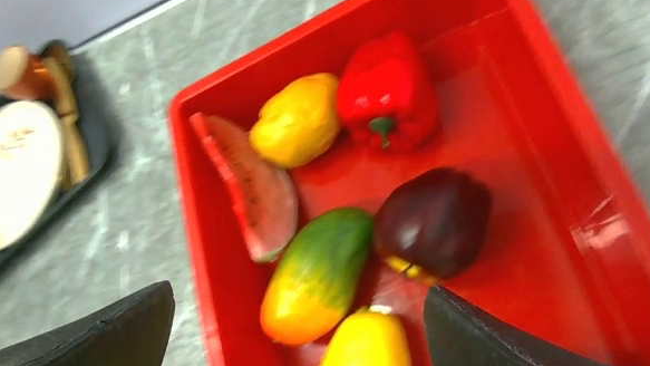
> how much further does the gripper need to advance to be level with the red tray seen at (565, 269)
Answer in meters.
roughly 0.101 m
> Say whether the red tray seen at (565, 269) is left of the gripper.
no
